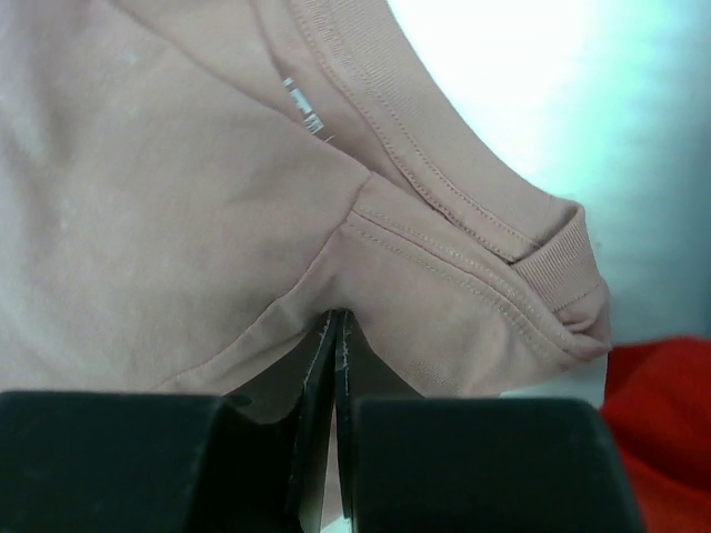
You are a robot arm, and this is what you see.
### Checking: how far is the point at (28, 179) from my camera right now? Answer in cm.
14.4 cm

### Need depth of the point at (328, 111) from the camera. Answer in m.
0.144 m

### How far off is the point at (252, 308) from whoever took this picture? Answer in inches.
6.1 in

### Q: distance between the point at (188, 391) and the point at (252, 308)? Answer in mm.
41 mm

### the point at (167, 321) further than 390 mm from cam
No

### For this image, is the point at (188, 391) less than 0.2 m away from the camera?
Yes

